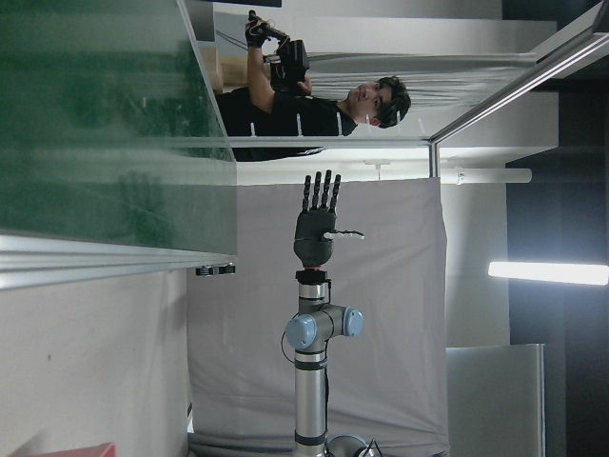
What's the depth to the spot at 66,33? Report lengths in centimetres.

19.2

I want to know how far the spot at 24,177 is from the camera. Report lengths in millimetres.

160

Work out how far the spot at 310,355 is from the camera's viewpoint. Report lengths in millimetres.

1076

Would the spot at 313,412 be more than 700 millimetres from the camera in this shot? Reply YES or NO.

YES

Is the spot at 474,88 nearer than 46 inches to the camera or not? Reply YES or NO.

NO

